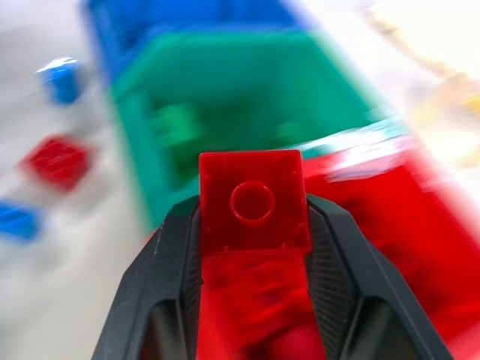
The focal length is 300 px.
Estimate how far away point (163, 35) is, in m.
0.197
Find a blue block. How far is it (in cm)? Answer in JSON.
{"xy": [19, 219], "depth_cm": 18.0}
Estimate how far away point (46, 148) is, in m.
0.207
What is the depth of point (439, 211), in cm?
19.6
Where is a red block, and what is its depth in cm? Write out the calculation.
Pixel: (58, 161)
Endpoints: (44, 181), (73, 140)
Apparent size = √((73 − 44)² + (181 − 140)²) = 50 px
Actual size ≈ 3.5 cm
Distance from the camera = focal length × actual size / apparent size = 300 × 3.5 / 50 = 21.0 cm
